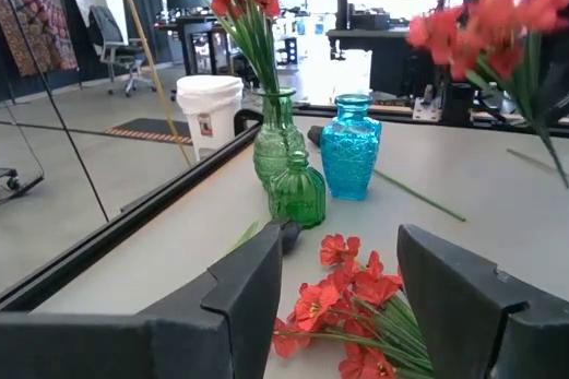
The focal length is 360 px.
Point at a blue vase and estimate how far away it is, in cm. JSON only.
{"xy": [350, 143], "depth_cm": 42.1}
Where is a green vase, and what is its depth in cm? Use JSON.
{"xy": [296, 192], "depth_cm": 39.5}
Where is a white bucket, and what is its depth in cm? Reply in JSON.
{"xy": [209, 94], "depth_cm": 205.6}
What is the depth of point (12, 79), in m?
3.876
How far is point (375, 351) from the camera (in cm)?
24.8
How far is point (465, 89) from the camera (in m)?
0.690
